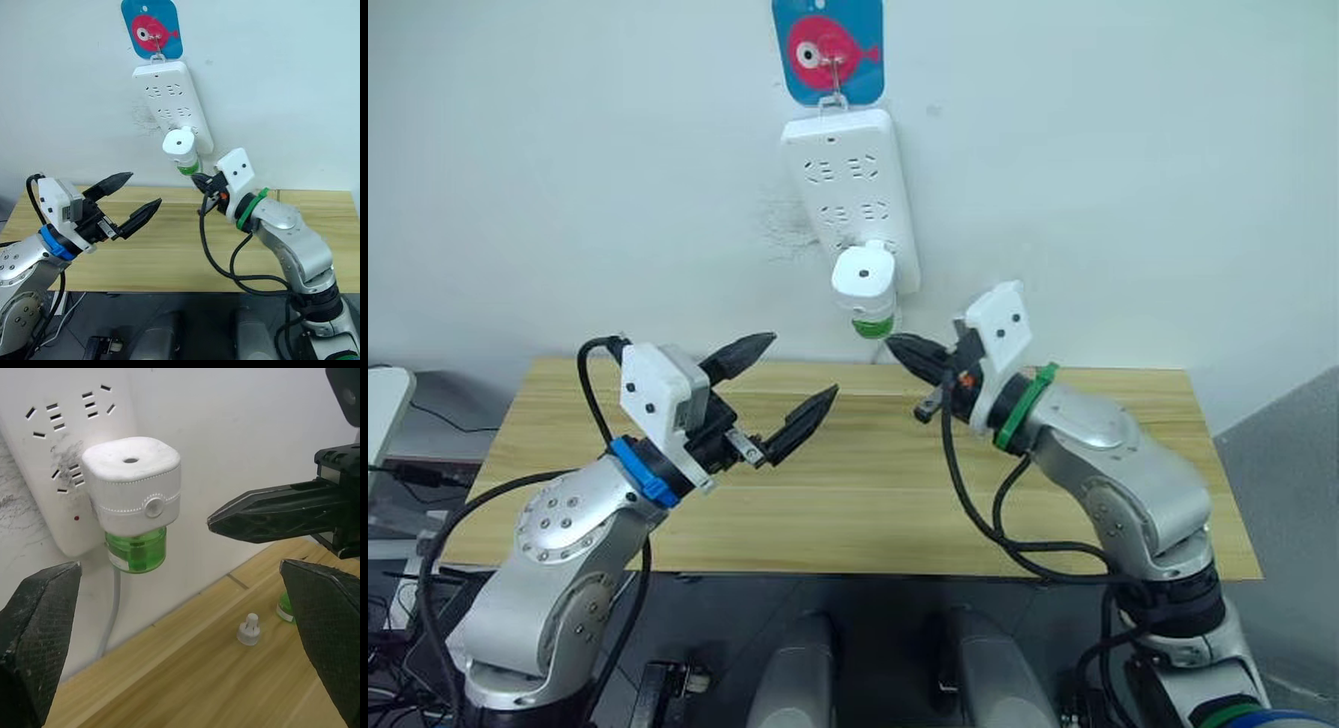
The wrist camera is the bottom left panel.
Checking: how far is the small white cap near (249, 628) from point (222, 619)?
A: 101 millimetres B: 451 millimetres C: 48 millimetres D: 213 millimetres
C
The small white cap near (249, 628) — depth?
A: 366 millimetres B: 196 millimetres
A
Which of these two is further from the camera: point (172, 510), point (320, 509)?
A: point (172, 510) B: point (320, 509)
A
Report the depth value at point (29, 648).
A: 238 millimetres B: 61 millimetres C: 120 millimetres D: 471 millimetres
B
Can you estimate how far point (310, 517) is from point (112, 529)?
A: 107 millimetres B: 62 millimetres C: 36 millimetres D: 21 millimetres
A
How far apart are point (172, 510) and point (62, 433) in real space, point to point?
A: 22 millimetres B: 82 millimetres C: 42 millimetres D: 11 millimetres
B
